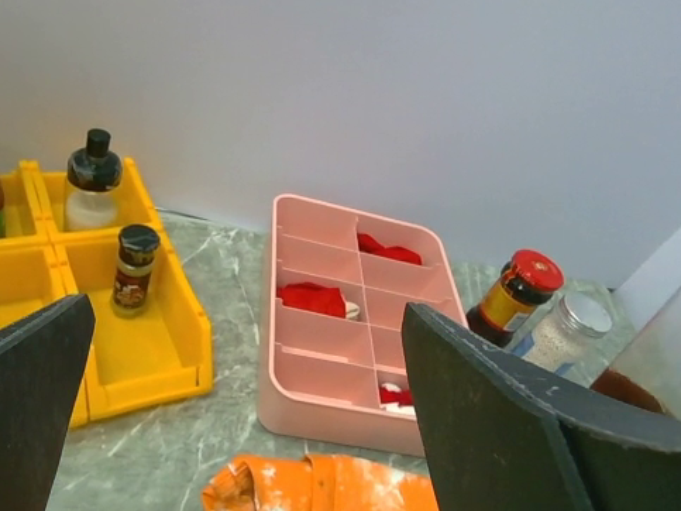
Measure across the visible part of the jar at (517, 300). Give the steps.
Real span ≈ 5.5 cm
Opposite edges: (497, 282), (531, 313)
Span in the image = √((531 - 497)² + (313 - 282)²) = 46 px
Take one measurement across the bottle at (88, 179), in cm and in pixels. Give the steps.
Real span ≈ 5.6 cm
Opposite edges: (66, 179), (118, 181)
Span in the image = √((118 - 66)² + (181 - 179)²) = 52 px
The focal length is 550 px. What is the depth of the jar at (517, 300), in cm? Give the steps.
Depth = focal length × real span / span in the image = 550 × 5.5 / 46 = 65.8 cm
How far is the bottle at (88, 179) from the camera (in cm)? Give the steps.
Depth = focal length × real span / span in the image = 550 × 5.6 / 52 = 59.2 cm
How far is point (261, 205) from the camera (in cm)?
77.6
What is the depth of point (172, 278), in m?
0.58
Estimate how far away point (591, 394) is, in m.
0.09
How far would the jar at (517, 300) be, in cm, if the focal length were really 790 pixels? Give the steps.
Depth = focal length × real span / span in the image = 790 × 5.5 / 46 = 94.5 cm
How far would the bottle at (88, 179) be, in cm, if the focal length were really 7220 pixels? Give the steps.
Depth = focal length × real span / span in the image = 7220 × 5.6 / 52 = 777.5 cm
